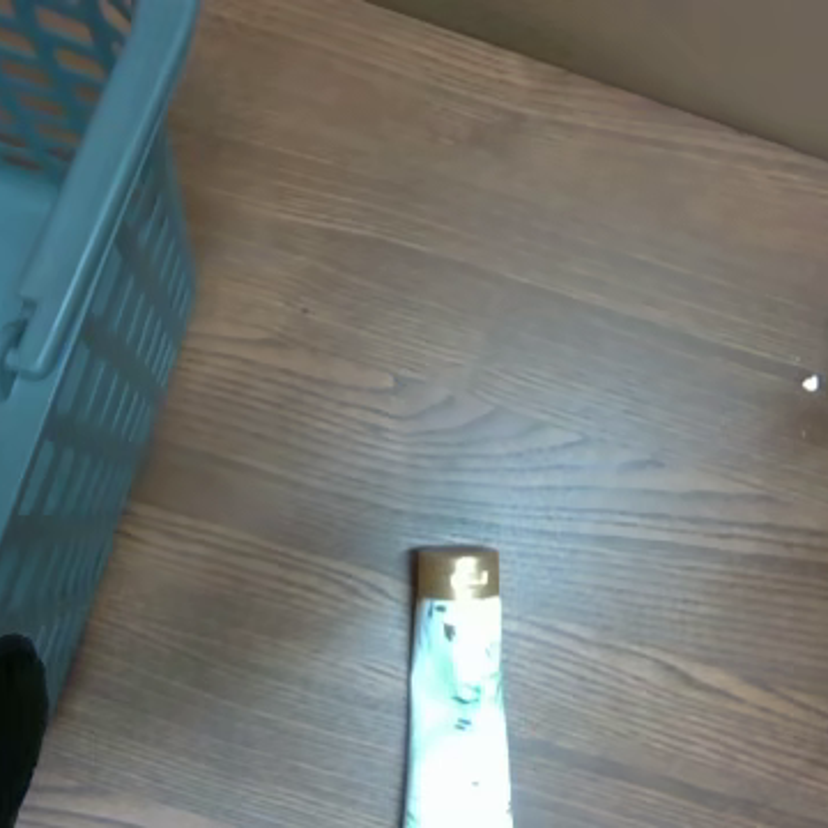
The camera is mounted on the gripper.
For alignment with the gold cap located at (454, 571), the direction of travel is right.
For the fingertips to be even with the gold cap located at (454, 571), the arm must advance 27.6 centimetres.
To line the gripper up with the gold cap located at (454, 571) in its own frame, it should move 1.4 centimetres to the right and 19.7 centimetres down.
